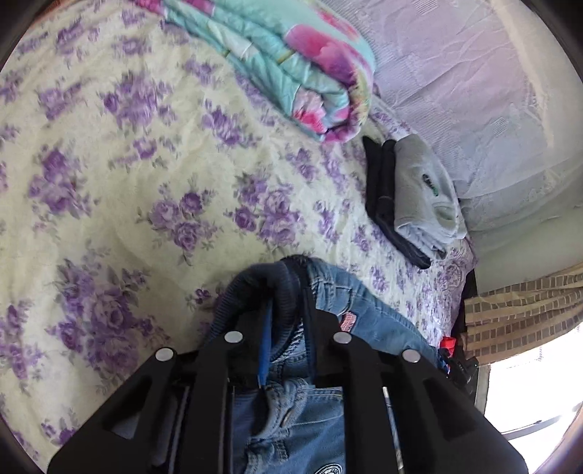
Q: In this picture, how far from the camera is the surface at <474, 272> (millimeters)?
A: roughly 880 millimeters
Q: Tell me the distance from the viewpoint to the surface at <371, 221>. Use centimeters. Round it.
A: roughly 38 centimeters
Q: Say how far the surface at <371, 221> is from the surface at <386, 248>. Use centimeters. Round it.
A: roughly 7 centimeters
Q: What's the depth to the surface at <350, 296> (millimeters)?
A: roughly 161 millimeters
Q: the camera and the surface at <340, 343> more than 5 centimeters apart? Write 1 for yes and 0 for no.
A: 1
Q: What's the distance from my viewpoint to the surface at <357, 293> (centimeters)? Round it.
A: roughly 17 centimeters
